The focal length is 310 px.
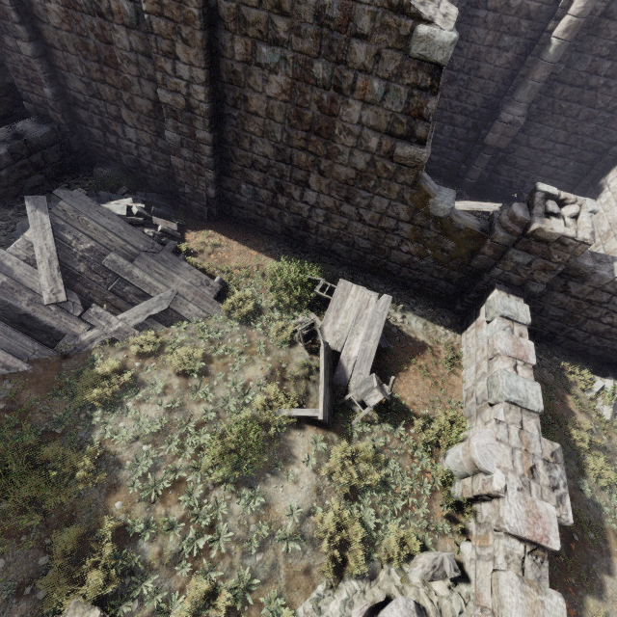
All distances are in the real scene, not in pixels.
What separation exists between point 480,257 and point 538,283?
5.07ft

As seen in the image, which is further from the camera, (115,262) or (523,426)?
(115,262)

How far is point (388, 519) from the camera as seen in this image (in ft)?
18.4

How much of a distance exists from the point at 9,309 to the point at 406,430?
8.69 meters

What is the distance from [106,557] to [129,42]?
10353 millimetres

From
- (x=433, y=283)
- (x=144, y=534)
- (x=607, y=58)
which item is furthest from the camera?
(x=607, y=58)

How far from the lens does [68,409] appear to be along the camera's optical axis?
18.7ft

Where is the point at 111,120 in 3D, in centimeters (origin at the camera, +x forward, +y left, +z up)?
(903, 577, 552)

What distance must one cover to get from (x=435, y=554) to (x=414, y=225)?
7.11m

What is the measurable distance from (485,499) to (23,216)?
12985 millimetres

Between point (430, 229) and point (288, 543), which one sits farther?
point (430, 229)

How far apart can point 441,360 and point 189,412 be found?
635 centimetres

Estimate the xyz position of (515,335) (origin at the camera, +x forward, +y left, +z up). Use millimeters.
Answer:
(7062, -4734, -629)

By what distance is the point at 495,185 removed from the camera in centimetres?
1547

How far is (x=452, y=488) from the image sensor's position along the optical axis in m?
6.11

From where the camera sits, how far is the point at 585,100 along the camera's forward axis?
12.2m

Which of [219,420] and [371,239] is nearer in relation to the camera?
[219,420]

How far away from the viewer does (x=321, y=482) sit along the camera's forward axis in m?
5.82

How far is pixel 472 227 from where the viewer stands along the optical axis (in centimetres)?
780

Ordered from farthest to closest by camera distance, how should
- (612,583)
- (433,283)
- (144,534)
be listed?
(433,283) > (612,583) > (144,534)

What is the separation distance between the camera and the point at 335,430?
6.51m

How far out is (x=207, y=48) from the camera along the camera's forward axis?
261 inches

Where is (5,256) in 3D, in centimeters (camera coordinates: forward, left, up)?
(641, 630, 107)
